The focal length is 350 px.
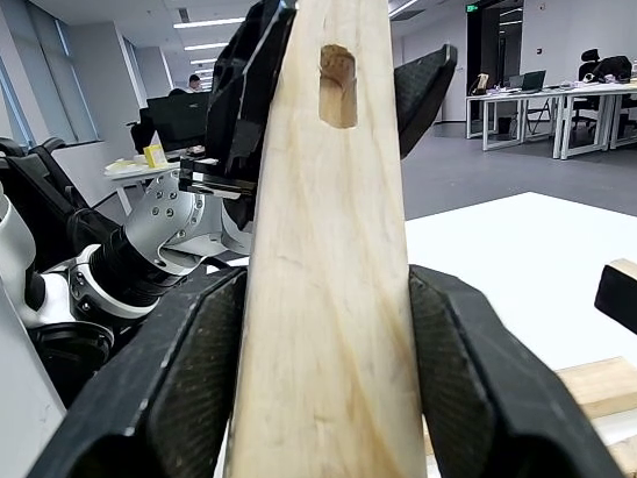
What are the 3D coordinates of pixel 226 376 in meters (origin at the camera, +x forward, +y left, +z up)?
(0.077, 0.020, -0.030)

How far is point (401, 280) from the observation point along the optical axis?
8.3 centimetres

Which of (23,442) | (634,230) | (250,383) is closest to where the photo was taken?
(250,383)

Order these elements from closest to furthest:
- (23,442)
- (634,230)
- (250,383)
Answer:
(250,383) → (23,442) → (634,230)

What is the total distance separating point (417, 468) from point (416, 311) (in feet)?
0.104

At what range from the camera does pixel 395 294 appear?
0.267 feet

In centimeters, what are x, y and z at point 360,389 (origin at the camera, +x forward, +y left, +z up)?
(7.1, -0.9, -3.1)

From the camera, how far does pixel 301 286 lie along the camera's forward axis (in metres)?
0.079

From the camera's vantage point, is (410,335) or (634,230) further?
(634,230)

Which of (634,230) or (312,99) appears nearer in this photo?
(312,99)

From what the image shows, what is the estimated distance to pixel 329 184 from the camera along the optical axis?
0.303 feet

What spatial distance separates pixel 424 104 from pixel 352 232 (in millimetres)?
74

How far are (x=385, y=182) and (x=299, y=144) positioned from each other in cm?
2.6

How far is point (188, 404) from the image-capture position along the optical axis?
64 millimetres

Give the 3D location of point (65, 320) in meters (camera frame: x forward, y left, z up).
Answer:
(0.287, 0.202, -0.065)

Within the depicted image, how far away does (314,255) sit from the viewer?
0.083 meters

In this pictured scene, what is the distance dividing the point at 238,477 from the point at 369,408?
2.7 cm

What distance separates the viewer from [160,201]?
0.281m

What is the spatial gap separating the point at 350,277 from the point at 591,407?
27.7cm

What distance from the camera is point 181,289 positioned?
7.6 centimetres

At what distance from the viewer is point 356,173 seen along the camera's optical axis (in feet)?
0.311

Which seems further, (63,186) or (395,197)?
(63,186)

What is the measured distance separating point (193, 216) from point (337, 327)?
0.229 m
